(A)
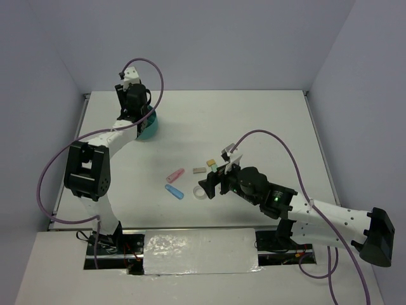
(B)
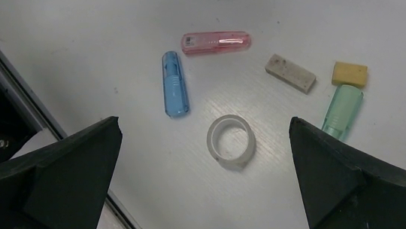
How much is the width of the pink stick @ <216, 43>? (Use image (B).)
To grasp the pink stick @ <216, 43>, the gripper must open about 2.5 cm.

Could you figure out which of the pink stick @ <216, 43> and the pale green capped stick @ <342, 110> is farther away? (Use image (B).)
Comparing how far the pink stick @ <216, 43> and the pale green capped stick @ <342, 110> are from the camera, the farther is the pink stick.

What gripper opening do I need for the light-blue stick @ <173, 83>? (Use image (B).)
A grasp on the light-blue stick @ <173, 83> requires a jaw opening of about 2.6 cm.

